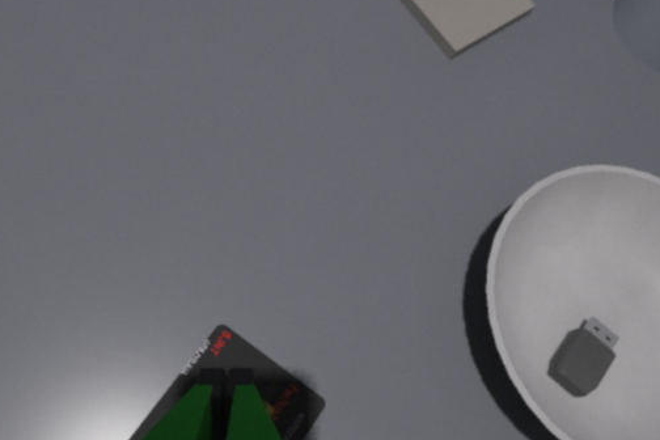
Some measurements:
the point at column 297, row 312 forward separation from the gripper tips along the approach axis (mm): 83
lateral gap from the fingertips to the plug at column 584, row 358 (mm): right by 143
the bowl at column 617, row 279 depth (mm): 265
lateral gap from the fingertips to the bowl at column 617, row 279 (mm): right by 173
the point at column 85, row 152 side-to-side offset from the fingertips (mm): left by 66
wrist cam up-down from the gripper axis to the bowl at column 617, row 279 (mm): up by 9
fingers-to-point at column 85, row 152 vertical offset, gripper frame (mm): up by 66
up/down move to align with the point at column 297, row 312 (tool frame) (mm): up by 1
